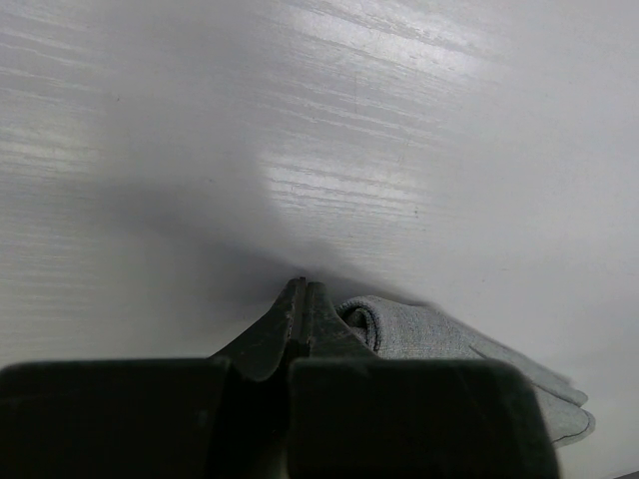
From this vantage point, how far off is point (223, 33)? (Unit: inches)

Roughly 3.8 inches from the viewpoint.

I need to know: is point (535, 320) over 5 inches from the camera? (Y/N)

Y

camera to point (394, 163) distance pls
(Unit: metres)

0.133 metres from the camera.

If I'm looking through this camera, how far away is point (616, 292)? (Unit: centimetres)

Its depth is about 23.4 centimetres.

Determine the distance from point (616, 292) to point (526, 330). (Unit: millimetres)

Straight line: 65 millimetres.

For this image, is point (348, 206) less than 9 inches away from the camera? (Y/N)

Y

